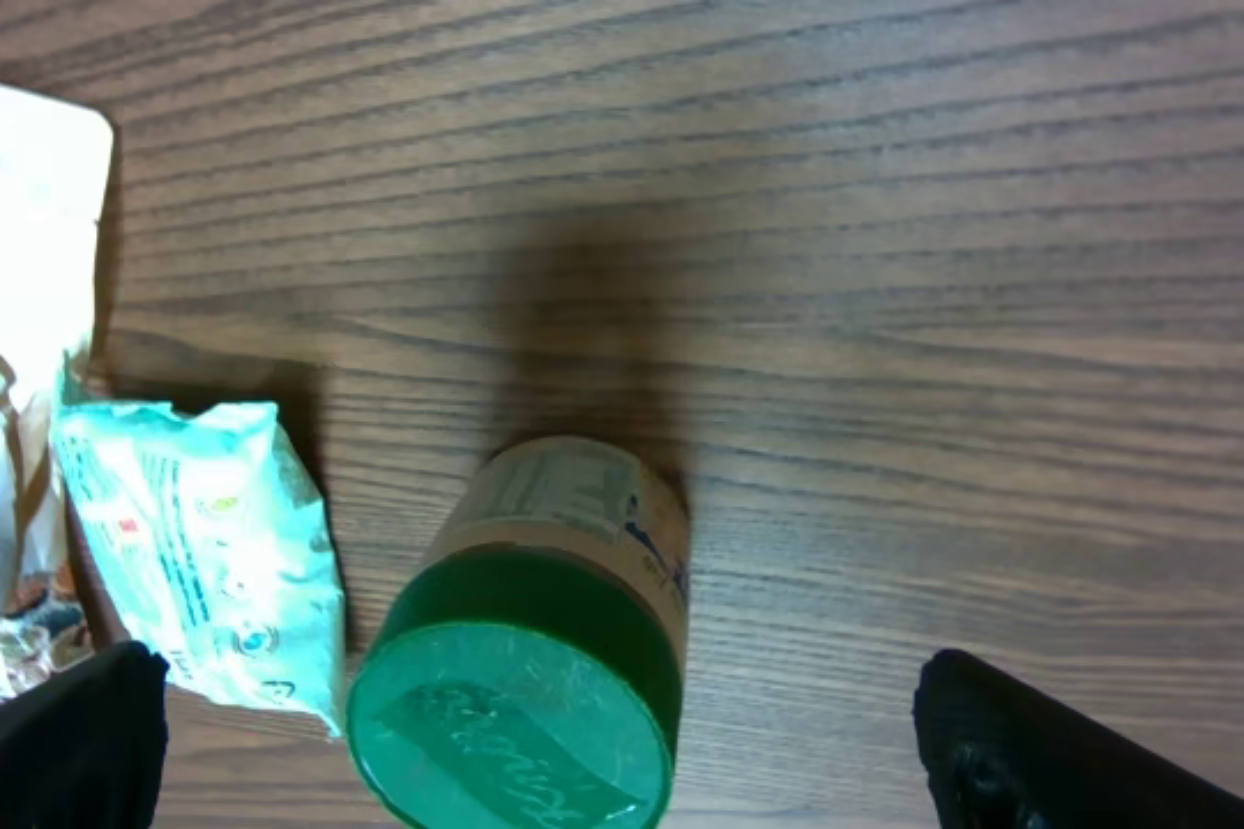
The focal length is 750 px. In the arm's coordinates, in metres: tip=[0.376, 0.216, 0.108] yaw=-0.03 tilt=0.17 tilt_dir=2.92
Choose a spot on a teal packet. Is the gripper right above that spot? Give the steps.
Teal packet: at (194, 498)
Going straight down, the gripper lands at: (632, 378)
Offset right in the picture: about -0.112 m
Offset up in the picture: about -0.029 m
Picture right, in the arm's axes = (cos(yaw), sin(yaw)) = (cos(-0.03), sin(-0.03)) = (1.000, -0.030)
Picture up, in the arm's axes = (-sin(yaw), cos(yaw)) = (0.030, 1.000)
Move = offset right * picture right + offset up * picture up = -0.112 * (1.000, -0.030) + (-0.029) * (0.030, 1.000) = (-0.113, -0.026) m
Target = tip + move = (0.376, 0.216) + (-0.113, -0.026) = (0.263, 0.190) m
Distance to move = sqrt((-0.113)^2 + (-0.026)^2) = 0.116 m
Lined up (within 0.02 m)? 0.116 >= 0.02, so no
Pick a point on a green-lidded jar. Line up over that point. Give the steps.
Green-lidded jar: at (517, 691)
Going straight down, the gripper lands at: (632, 378)
Offset right in the picture: about -0.012 m
Offset up in the picture: about -0.030 m
Picture right, in the arm's axes = (cos(yaw), sin(yaw)) = (cos(-0.03), sin(-0.03)) = (1.000, -0.030)
Picture up, in the arm's axes = (-sin(yaw), cos(yaw)) = (0.030, 1.000)
Move = offset right * picture right + offset up * picture up = -0.012 * (1.000, -0.030) + (-0.030) * (0.030, 1.000) = (-0.013, -0.030) m
Target = tip + move = (0.376, 0.216) + (-0.013, -0.030) = (0.363, 0.186) m
Distance to move = sqrt((-0.013)^2 + (-0.030)^2) = 0.033 m
Lined up before moving (within 0.02 m)? 0.033 >= 0.02, so no
